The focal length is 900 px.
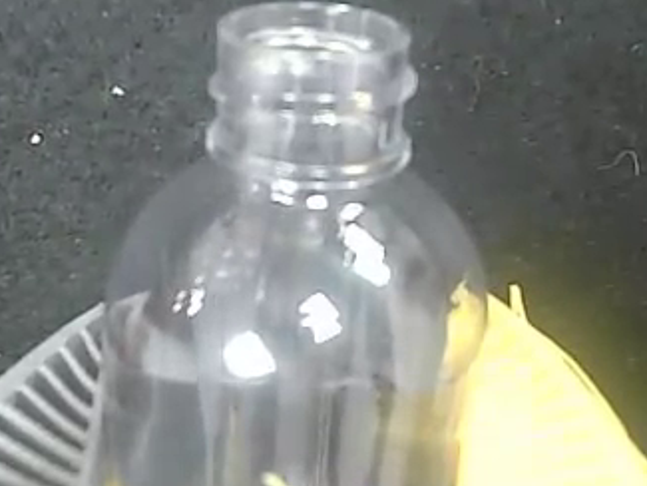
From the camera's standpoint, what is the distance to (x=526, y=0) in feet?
0.445

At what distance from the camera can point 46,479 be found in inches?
3.75

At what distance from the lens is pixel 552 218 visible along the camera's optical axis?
0.146 metres

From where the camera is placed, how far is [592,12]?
0.136 metres

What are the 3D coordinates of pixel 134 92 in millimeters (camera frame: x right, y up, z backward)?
(-30, 23, -139)

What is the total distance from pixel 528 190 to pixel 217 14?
0.183 ft

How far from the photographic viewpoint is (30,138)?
141 mm

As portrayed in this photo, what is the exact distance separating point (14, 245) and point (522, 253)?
0.083m

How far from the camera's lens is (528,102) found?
140mm

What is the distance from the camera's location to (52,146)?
14.2cm

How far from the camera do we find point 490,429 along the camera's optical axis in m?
0.104

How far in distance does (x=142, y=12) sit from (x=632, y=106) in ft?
0.251

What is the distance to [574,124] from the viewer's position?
5.56 inches

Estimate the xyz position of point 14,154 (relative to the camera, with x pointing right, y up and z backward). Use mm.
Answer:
(-49, 14, -142)

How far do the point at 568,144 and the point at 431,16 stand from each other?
0.029 m

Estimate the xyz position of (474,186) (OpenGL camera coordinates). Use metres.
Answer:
(0.024, 0.009, -0.144)

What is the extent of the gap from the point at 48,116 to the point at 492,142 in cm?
7.0

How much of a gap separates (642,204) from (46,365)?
0.306 feet
